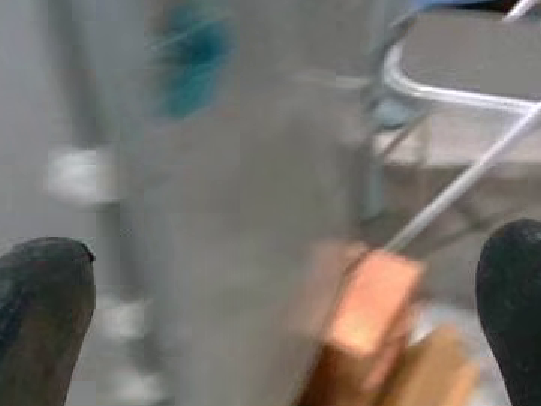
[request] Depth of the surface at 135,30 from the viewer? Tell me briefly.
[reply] Seen from the camera, the surface at 135,30 lies at a depth of 0.297 metres.
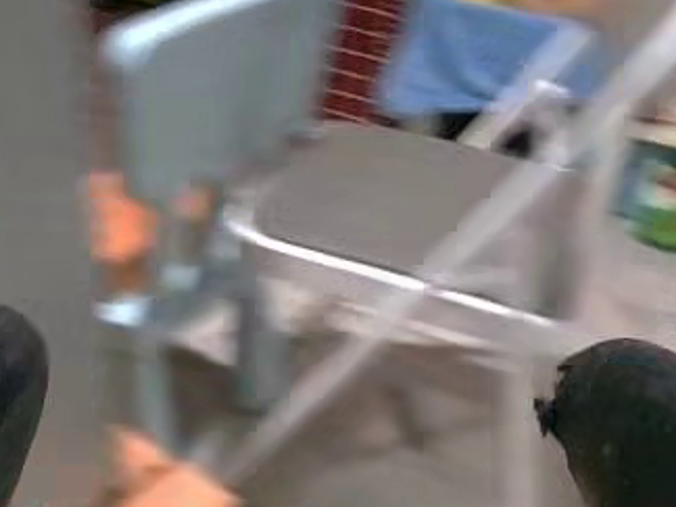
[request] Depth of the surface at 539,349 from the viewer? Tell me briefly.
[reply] Seen from the camera, the surface at 539,349 lies at a depth of 0.863 metres.
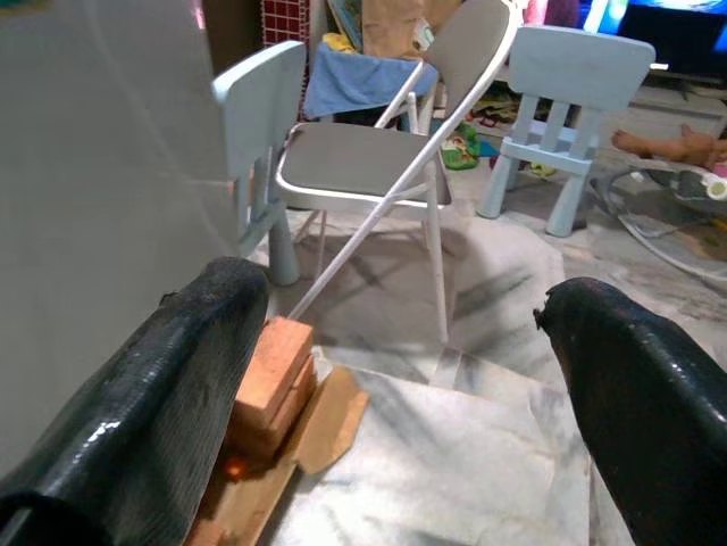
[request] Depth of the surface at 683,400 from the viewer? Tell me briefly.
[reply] Seen from the camera, the surface at 683,400 lies at a depth of 0.063 metres.
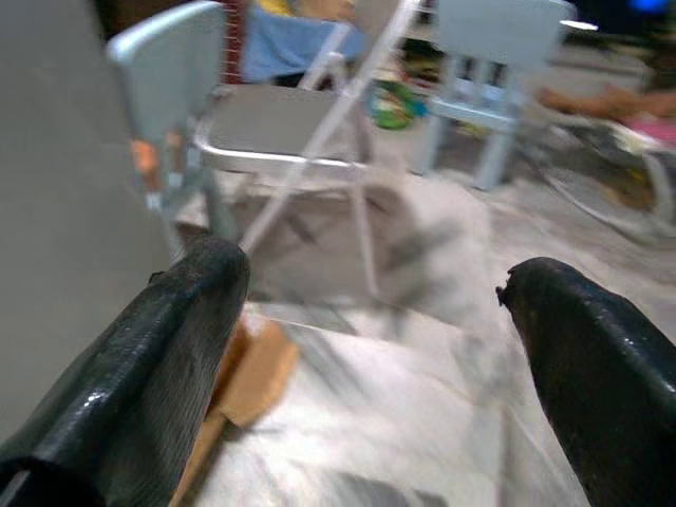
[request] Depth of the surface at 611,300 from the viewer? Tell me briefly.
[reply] Seen from the camera, the surface at 611,300 lies at a depth of 0.075 metres.
